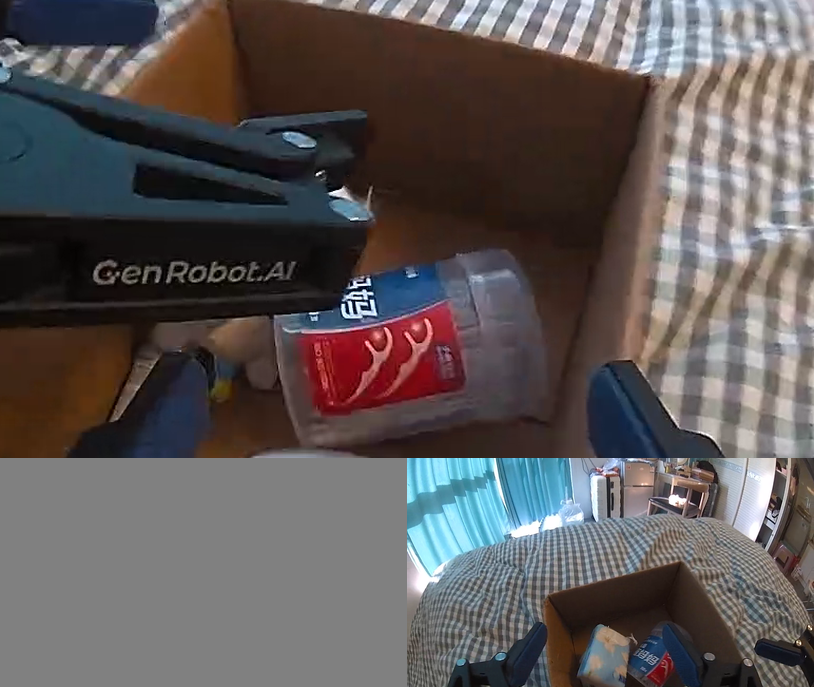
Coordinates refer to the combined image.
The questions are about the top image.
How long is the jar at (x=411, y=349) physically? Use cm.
close to 8.9 centimetres
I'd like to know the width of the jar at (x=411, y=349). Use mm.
Something like 59 millimetres.
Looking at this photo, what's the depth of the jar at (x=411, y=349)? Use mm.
209 millimetres from the camera.
